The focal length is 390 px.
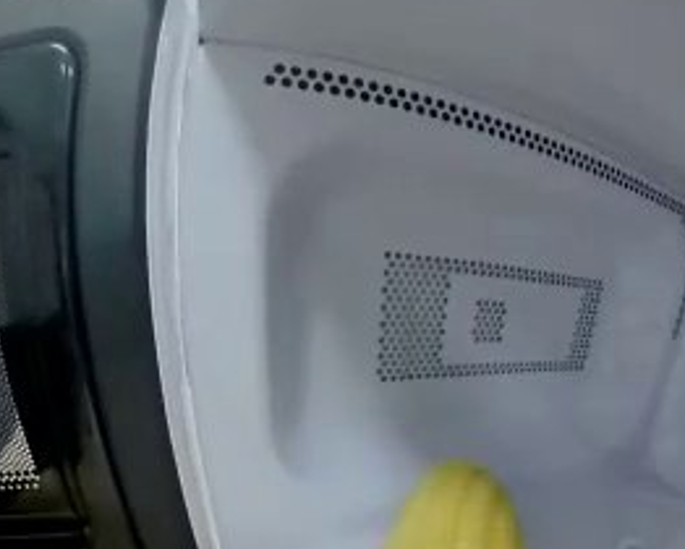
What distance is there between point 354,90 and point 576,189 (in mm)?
104

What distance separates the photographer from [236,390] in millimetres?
116

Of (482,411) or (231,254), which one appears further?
(482,411)

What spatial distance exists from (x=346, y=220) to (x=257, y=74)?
0.048 meters

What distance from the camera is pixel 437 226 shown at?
14.7 cm

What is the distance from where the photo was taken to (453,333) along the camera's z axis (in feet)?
0.535

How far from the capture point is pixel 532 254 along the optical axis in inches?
6.60

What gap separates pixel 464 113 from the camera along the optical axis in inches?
5.26

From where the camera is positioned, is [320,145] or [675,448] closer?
[320,145]

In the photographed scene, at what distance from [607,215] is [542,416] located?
0.363 ft

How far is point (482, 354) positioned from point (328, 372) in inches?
3.02

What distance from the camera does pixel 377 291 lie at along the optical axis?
0.143 meters

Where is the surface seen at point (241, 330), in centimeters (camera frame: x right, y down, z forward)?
(-2.8, 1.5, 11.4)

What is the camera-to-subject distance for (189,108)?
0.108 meters

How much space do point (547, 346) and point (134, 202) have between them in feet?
0.596

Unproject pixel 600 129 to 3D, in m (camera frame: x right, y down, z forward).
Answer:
(0.098, -0.066, 0.145)

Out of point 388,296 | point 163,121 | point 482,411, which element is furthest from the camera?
point 482,411

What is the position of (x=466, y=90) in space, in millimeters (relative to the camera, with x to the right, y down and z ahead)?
(37, -63, 131)

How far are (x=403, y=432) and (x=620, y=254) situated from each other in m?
0.146

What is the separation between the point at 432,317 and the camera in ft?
0.517

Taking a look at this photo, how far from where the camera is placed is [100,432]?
12.0 centimetres

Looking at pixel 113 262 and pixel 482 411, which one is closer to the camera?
pixel 113 262

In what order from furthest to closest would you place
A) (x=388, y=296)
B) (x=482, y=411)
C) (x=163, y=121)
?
(x=482, y=411)
(x=388, y=296)
(x=163, y=121)
